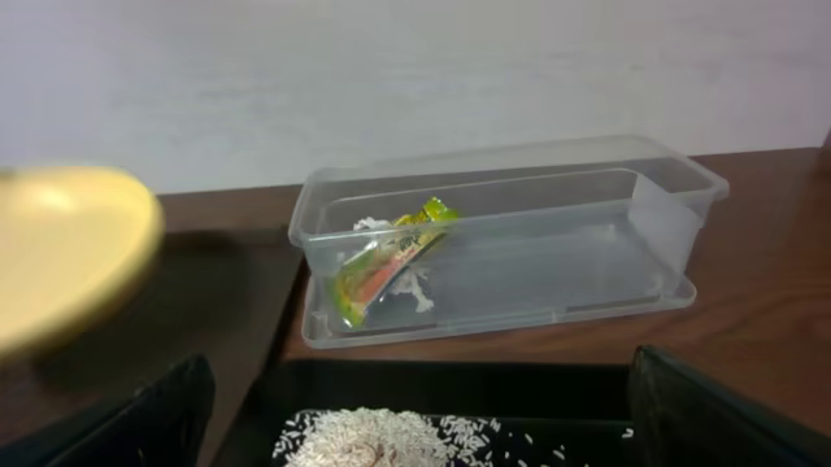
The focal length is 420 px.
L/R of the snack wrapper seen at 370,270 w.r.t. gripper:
left
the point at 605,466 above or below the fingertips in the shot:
below
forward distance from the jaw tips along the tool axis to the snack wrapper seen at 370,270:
21.9 centimeters
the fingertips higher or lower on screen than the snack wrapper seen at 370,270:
lower
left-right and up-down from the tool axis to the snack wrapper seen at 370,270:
left 3.4 centimeters, down 9.5 centimeters
